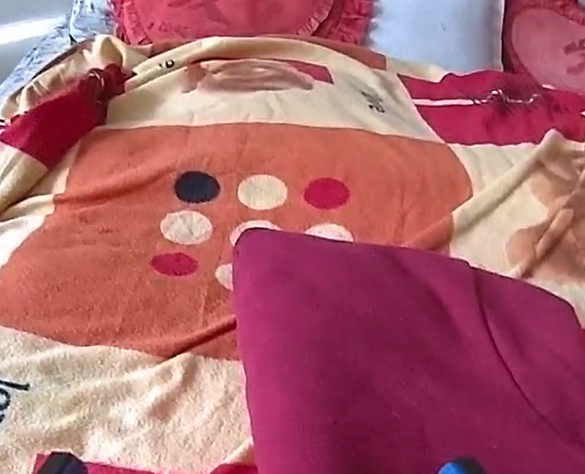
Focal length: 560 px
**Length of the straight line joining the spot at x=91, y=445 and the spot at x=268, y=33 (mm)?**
Approximately 697 mm.

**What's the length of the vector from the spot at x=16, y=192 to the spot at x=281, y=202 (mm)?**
Roughly 217 mm in a straight line.

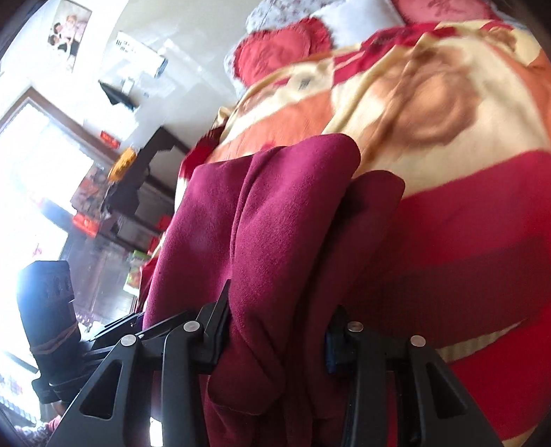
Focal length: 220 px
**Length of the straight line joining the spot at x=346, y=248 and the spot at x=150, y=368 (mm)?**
Approximately 99 mm.

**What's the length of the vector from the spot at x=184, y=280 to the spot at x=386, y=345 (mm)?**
Roughly 152 mm in a straight line.

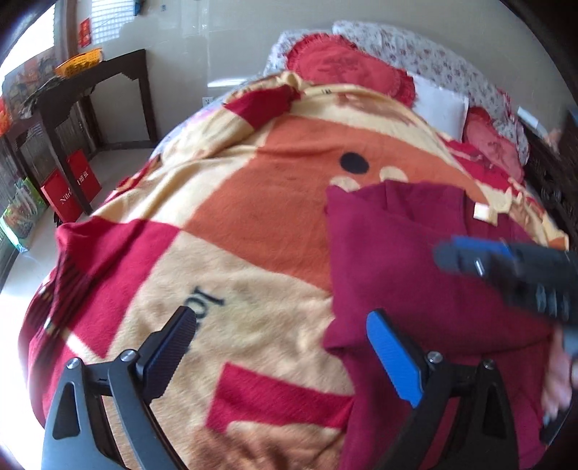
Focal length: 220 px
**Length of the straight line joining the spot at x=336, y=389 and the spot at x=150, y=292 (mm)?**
Approximately 151 mm.

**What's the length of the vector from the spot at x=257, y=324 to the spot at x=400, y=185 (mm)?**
Roughly 201 mm in a straight line.

